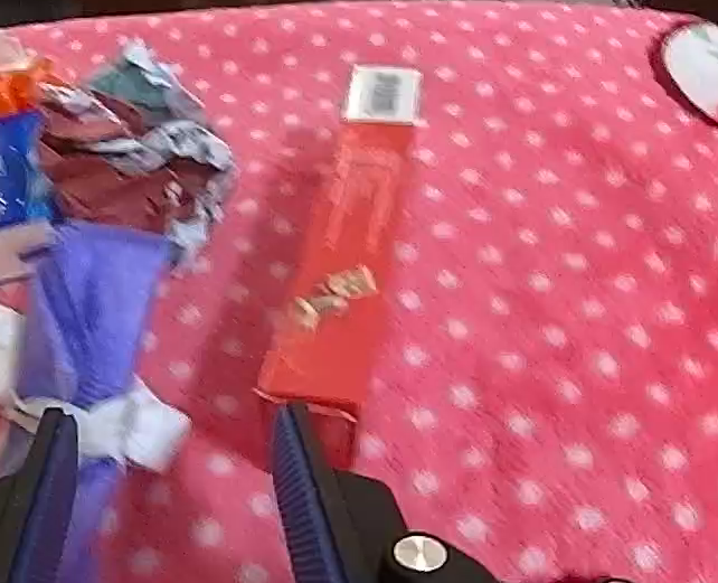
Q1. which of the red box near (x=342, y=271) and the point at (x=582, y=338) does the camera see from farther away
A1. the point at (x=582, y=338)

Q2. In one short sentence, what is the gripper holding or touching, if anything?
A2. The gripper's jaws are open and don't appear to be holding anything.

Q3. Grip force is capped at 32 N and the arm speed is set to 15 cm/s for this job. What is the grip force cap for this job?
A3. 32 N

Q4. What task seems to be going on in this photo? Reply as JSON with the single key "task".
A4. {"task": "picking up or sorting packaging and wrappers"}

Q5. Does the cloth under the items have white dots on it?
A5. Yes, it does.

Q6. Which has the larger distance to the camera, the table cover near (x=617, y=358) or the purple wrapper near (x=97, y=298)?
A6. the table cover

